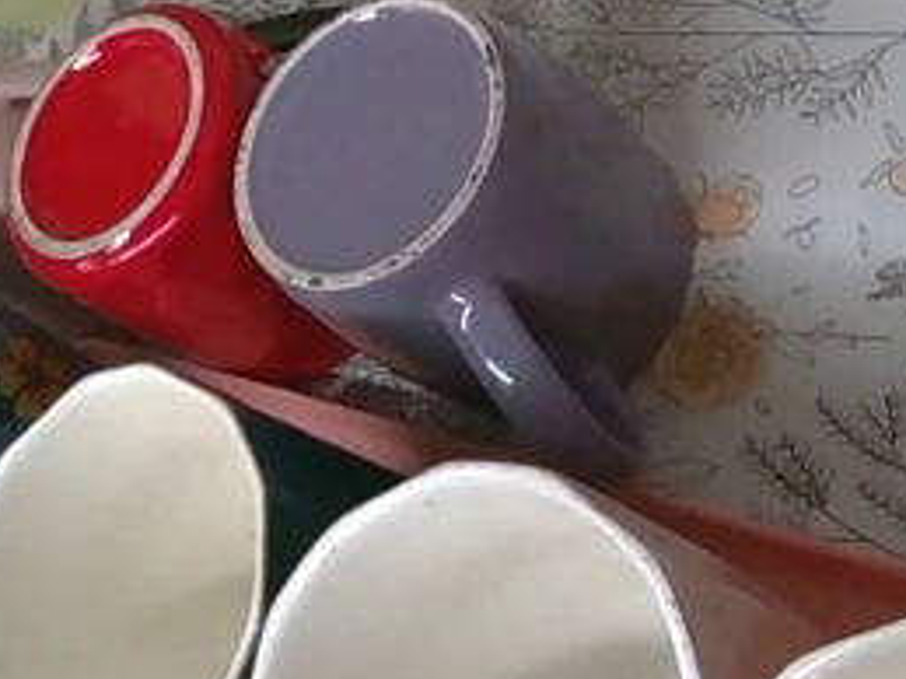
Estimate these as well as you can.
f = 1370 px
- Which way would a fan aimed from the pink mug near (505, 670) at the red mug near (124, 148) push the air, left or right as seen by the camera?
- Left.
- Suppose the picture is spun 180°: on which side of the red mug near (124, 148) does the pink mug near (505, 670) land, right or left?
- Left.
